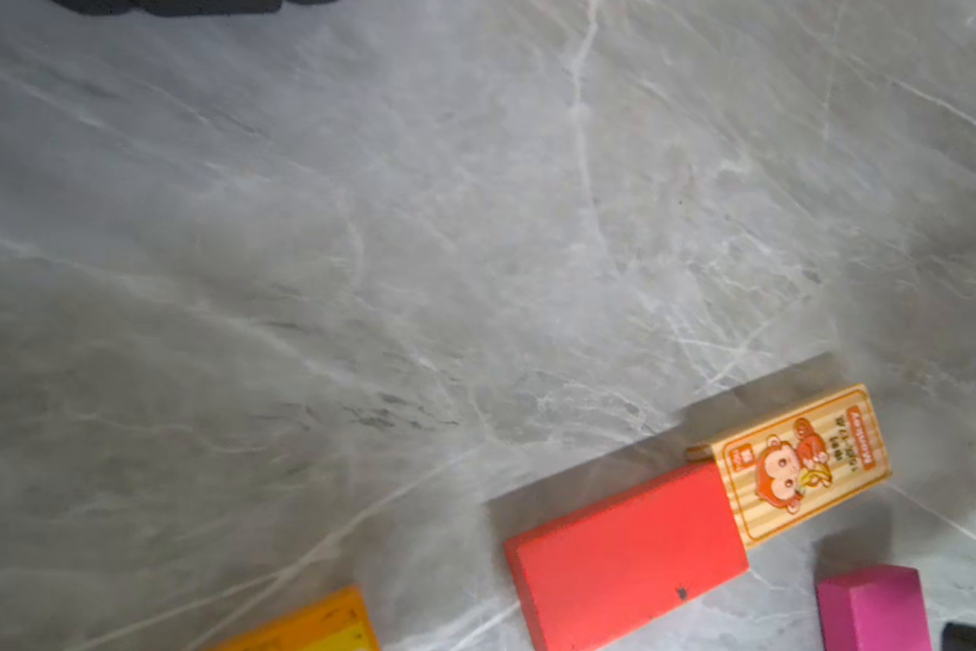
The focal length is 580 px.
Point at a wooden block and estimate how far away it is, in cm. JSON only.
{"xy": [802, 458], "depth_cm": 16.9}
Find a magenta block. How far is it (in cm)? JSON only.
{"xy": [877, 638], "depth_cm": 17.1}
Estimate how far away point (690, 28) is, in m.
0.195
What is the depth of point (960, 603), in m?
0.202
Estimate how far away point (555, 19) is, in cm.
17.8
